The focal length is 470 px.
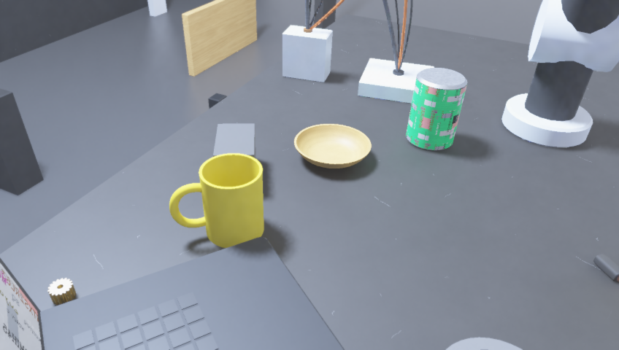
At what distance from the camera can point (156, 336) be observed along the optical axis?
42.9cm

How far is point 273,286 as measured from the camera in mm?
483

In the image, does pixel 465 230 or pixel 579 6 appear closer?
pixel 465 230

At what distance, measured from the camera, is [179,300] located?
463mm

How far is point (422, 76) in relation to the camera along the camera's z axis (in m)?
0.694

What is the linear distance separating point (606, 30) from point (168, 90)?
80.76 inches

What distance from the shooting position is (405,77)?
0.889 meters

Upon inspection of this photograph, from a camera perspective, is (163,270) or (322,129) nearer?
(163,270)

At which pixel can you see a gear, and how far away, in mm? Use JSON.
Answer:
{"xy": [62, 292], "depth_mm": 462}

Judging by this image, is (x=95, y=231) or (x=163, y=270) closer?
(x=163, y=270)

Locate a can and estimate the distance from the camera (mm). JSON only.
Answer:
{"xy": [436, 109], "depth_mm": 687}

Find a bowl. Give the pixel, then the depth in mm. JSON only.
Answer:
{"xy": [332, 145], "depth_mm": 728}

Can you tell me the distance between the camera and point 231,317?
0.449 meters

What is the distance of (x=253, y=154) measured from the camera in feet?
1.960

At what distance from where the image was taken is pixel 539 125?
742 millimetres

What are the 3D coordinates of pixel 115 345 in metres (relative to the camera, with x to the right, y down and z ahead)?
(-0.172, 0.152, 0.419)

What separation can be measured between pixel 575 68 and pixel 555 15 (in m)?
0.088

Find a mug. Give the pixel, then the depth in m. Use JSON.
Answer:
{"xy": [225, 205], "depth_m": 0.506}

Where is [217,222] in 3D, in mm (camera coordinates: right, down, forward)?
(-102, 52, 523)

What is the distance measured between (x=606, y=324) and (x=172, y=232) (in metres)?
0.475

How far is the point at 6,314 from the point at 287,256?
270mm
